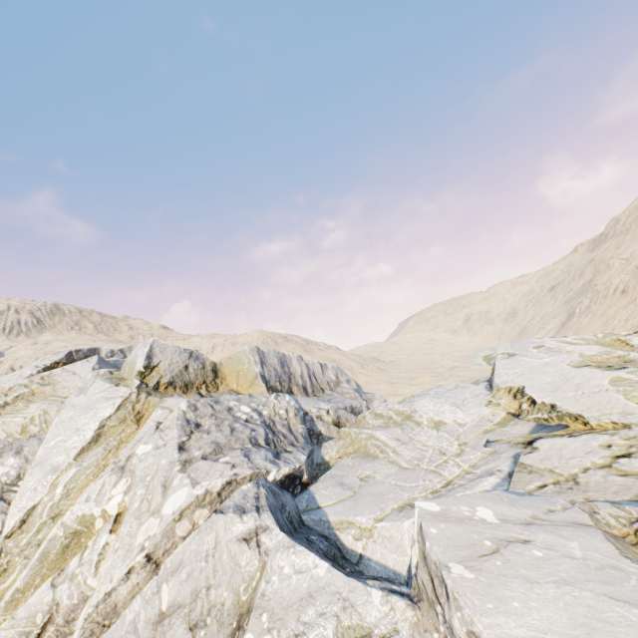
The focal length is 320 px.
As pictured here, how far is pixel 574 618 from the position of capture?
346 cm

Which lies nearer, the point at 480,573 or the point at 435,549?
the point at 480,573

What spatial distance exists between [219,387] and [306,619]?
17908 mm

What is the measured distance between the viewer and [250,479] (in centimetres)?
952

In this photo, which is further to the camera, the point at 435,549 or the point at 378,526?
the point at 378,526

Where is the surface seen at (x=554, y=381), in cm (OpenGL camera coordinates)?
(740, -195, -1001)

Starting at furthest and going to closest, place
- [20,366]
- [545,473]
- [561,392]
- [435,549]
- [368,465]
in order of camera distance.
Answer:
[20,366]
[368,465]
[561,392]
[545,473]
[435,549]

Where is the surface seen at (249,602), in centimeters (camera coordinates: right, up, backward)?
(-120, -490, -552)

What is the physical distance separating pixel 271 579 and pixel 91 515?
23.1 feet

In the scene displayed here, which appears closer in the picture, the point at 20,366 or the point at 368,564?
the point at 368,564

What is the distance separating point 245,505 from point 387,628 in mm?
3783

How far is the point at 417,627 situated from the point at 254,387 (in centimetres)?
1715

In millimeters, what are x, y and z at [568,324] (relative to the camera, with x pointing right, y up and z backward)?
(50687, -1113, -64750)

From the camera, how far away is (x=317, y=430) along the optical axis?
1714cm

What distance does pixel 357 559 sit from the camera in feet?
24.5

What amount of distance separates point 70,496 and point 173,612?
1215 cm

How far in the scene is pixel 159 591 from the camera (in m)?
6.60

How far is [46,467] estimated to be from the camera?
1534 cm

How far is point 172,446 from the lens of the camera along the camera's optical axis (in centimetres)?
1024

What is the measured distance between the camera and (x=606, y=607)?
350 centimetres

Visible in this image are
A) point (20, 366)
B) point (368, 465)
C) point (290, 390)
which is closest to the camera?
point (368, 465)

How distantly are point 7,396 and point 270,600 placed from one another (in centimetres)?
2720

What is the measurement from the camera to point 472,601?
12.4 ft
